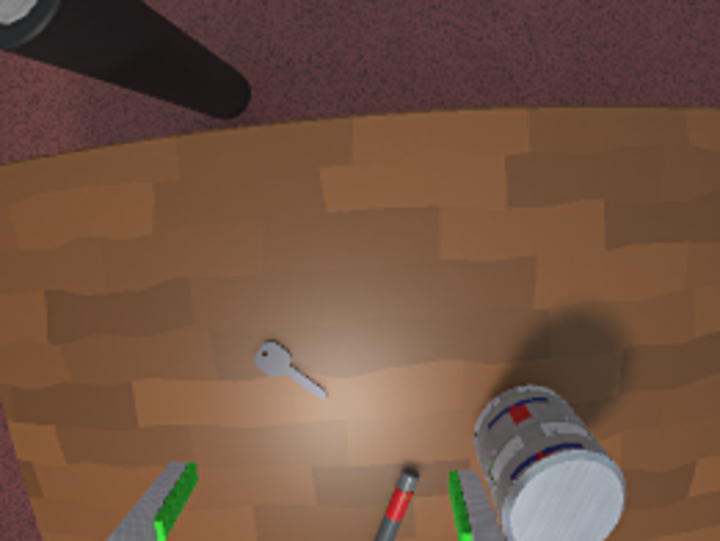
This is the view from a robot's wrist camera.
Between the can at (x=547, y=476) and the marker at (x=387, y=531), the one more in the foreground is the can.
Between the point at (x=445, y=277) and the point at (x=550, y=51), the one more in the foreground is the point at (x=445, y=277).
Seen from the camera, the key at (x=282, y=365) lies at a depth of 39.2 cm.
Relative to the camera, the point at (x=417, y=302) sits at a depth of 38.6 cm.
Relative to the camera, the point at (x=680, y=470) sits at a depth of 40.4 cm.
